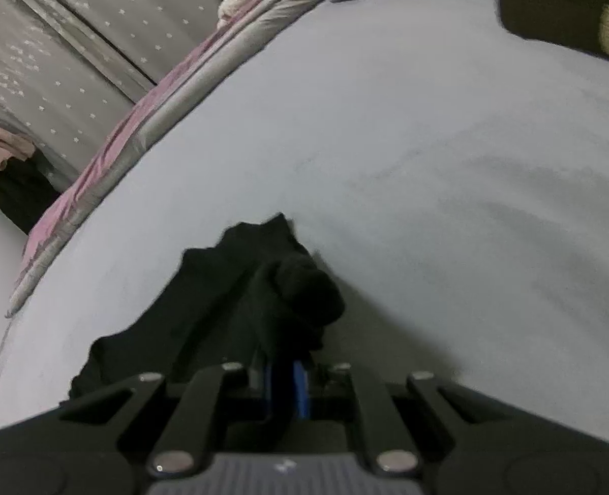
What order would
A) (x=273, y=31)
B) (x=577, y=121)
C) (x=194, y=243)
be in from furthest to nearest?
(x=273, y=31) > (x=194, y=243) > (x=577, y=121)

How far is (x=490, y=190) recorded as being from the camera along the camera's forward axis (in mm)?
197

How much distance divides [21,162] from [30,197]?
27.2cm

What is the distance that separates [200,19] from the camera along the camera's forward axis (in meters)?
2.028

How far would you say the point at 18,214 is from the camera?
2126 mm

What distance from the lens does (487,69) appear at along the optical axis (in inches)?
10.32

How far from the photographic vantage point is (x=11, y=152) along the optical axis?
78.00 inches

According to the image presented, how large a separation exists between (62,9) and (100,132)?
0.941 meters

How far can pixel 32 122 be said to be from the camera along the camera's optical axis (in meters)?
2.044

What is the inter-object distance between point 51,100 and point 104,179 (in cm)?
164.9

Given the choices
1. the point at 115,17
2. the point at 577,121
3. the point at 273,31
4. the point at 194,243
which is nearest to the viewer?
the point at 577,121

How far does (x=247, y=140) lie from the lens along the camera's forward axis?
0.501 meters

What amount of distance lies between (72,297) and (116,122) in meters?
1.997

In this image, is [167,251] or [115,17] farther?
[115,17]

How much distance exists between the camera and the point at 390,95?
0.331m

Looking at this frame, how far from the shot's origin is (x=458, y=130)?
0.801 ft

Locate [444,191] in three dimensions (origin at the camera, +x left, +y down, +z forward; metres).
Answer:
(-0.086, -0.035, 0.221)

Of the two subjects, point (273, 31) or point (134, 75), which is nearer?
point (273, 31)

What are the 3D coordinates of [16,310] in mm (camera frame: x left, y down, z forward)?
(1192, 257, 1217)

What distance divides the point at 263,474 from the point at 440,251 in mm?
171

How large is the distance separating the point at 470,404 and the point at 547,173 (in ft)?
0.520

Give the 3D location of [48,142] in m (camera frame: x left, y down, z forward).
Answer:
(1.804, -0.766, 2.160)
